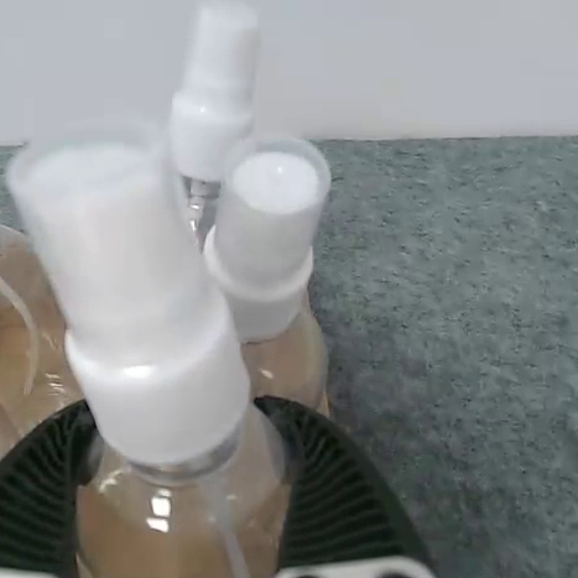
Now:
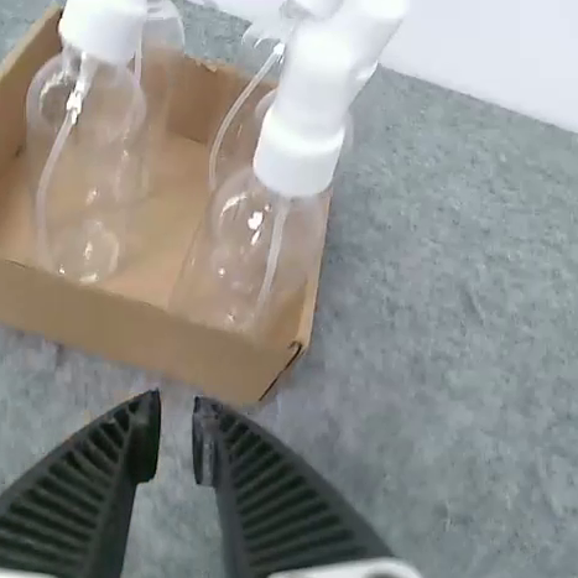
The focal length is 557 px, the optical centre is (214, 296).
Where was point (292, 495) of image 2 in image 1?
on the gripper
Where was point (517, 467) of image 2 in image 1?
out of view
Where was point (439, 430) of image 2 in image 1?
out of view
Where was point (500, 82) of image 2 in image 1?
[504, 112]
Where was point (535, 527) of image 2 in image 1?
out of view
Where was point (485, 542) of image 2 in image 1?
out of view
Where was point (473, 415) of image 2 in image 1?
out of view
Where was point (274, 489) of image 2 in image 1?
on the gripper
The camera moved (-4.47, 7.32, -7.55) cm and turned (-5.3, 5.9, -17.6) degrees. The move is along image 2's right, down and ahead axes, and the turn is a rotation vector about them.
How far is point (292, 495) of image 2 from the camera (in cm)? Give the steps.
Same point in image 1: it moves with the camera, so can't triangulate
Estimated depth ~ 9.3 cm
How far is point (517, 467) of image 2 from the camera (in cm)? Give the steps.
Same point in image 1: out of view, so can't triangulate
Estimated depth ~ 27.4 cm
